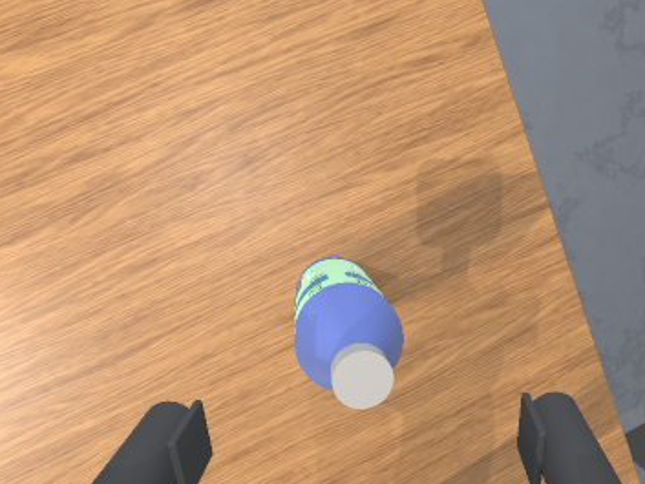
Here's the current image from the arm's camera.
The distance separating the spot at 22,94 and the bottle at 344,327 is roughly 30.6 centimeters.
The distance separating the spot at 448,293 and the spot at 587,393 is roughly 19.3 centimeters.
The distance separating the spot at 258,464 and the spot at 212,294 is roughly 16.4 centimeters.
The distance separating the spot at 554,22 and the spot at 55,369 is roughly 135.3 centimeters.
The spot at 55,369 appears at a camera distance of 43.8 centimeters.
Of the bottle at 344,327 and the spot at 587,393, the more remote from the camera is the spot at 587,393.
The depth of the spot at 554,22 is 127.8 centimeters.
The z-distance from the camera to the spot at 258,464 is 45.3 centimeters.
